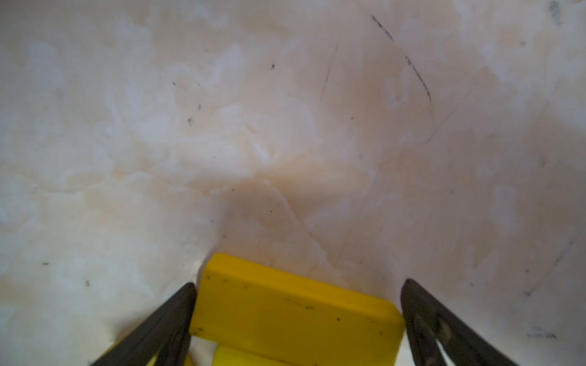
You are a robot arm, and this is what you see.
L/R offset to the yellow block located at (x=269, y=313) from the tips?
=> Left by 1 centimeter
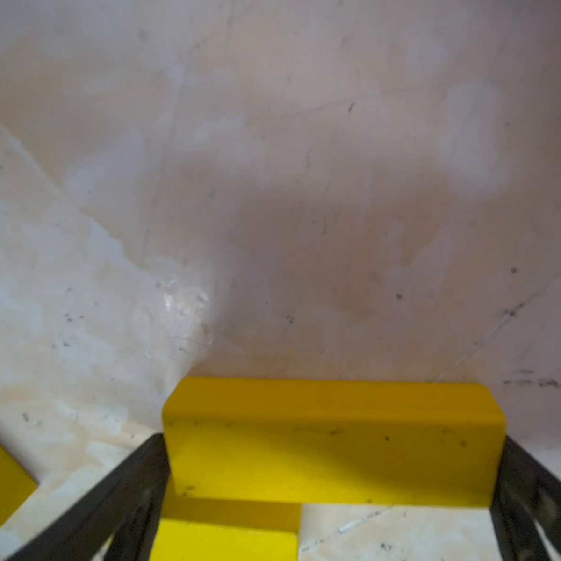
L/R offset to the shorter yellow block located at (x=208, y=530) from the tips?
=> Left by 3 centimeters
